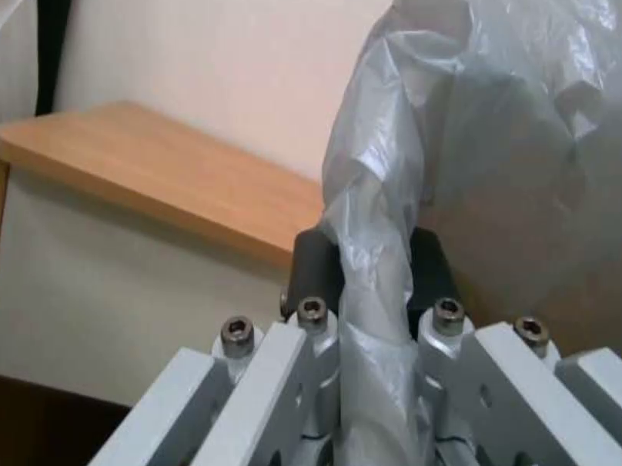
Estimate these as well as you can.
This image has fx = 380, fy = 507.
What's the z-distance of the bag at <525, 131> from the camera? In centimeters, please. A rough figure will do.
11
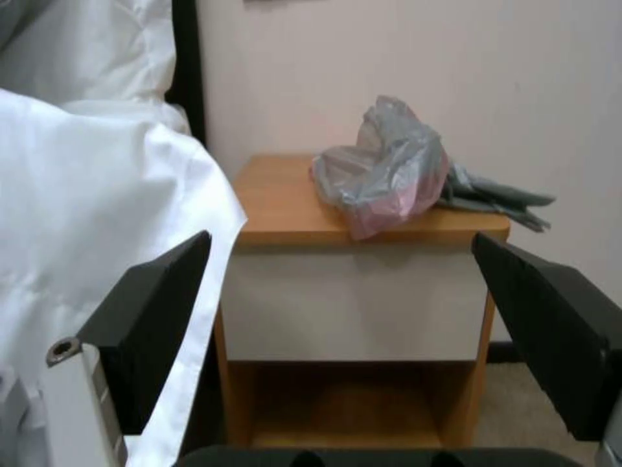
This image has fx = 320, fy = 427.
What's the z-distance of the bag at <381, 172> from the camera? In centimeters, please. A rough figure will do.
33
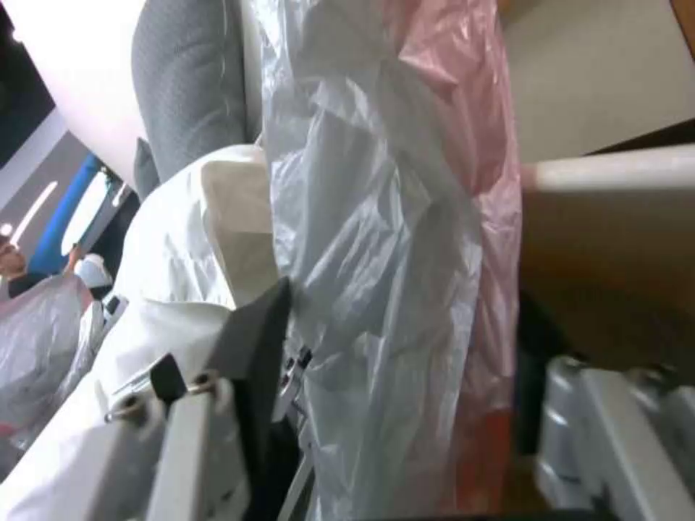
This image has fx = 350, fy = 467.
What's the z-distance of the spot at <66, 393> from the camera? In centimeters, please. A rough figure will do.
60
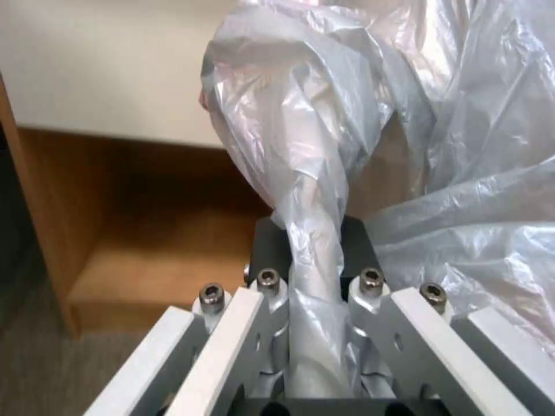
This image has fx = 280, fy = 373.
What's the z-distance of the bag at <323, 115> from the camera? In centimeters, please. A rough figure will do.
12
